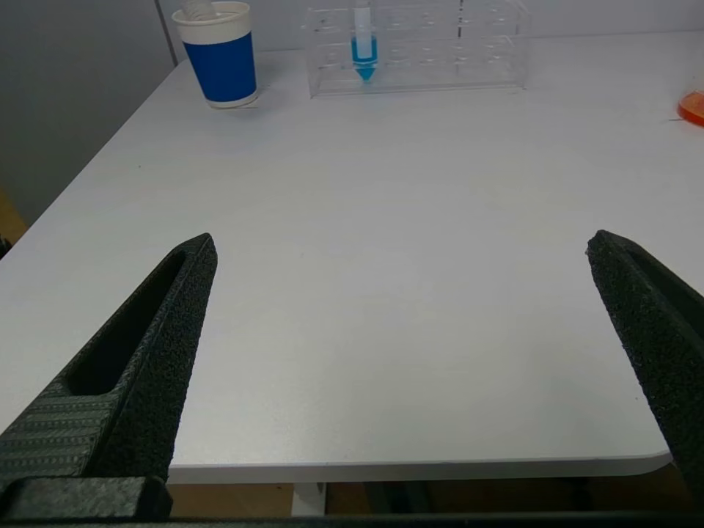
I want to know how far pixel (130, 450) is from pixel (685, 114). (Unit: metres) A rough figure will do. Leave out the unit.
0.53
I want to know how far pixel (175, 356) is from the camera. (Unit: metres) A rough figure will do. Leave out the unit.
0.10
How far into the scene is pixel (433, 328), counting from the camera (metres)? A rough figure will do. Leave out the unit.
0.27
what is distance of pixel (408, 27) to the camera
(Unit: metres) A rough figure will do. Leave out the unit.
0.65
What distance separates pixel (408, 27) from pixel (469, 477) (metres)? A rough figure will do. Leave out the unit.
0.60
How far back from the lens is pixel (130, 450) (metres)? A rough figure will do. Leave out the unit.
0.08
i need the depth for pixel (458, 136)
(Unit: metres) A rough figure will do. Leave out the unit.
0.44
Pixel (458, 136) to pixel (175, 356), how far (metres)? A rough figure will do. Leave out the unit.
0.39
